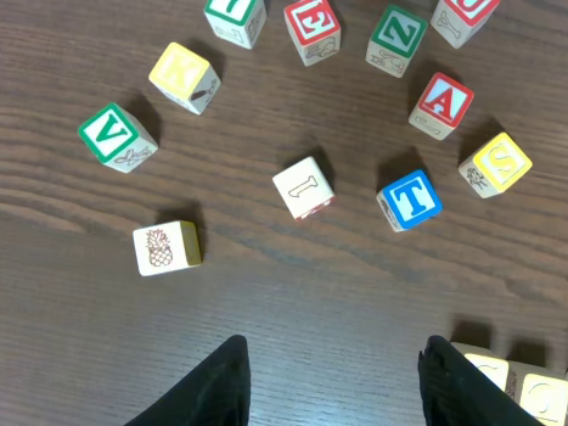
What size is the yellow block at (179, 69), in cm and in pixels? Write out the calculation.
Real span ≈ 3.0 cm
Edges: (166, 90), (191, 51)
Span in the image = sqrt((191 - 166)^2 + (90 - 51)^2) = 46 px
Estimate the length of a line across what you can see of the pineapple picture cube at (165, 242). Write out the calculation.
Real span ≈ 2.9 cm
Edges: (162, 225), (171, 270)
Span in the image = sqrt((171 - 162)^2 + (270 - 225)^2) = 46 px
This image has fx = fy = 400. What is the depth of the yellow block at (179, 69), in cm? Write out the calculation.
Distance = focal length * real span / span in the image = 400 * 3.0 / 46 = 26.1 cm
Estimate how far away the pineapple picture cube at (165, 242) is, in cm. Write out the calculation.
Distance = focal length * real span / span in the image = 400 * 2.9 / 46 = 25.2 cm
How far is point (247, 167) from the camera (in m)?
0.283
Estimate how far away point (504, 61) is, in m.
0.294
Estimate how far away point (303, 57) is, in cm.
28.1
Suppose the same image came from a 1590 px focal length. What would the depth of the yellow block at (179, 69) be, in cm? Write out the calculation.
Distance = focal length * real span / span in the image = 1590 * 3.0 / 46 = 103.7 cm
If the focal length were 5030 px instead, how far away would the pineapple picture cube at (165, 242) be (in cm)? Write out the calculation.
Distance = focal length * real span / span in the image = 5030 * 2.9 / 46 = 317.1 cm
